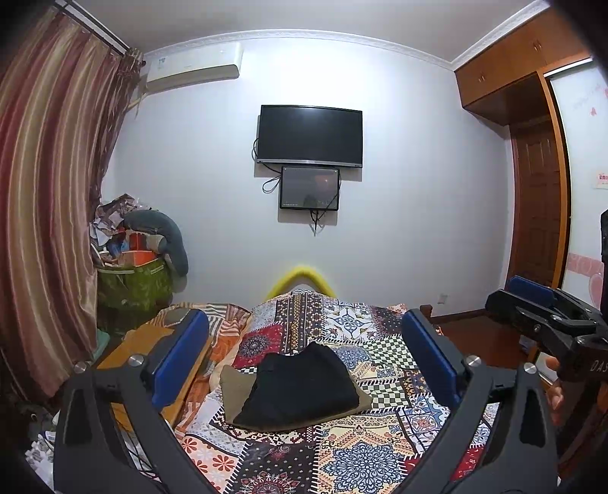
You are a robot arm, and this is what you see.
What's the z-distance of the black pants located at (301,383) from the camera? Report lengths in m.
Answer: 0.45 m
What's the z-distance of the tan garment located at (232,383) from the camera? Report lengths in m.
Answer: 0.46 m
What's the z-distance of the TV located at (309,135) from the camera? Report lengths in m.
Answer: 1.48 m
What's the z-distance of point (364,339) from the camera? Report lengths in m.
Answer: 0.74 m
What's the z-distance of point (307,320) from the camera? Report lengths in m.
Answer: 0.81 m
What's the z-distance of point (445,185) from the camera? Report lengths in m.
Answer: 1.65 m
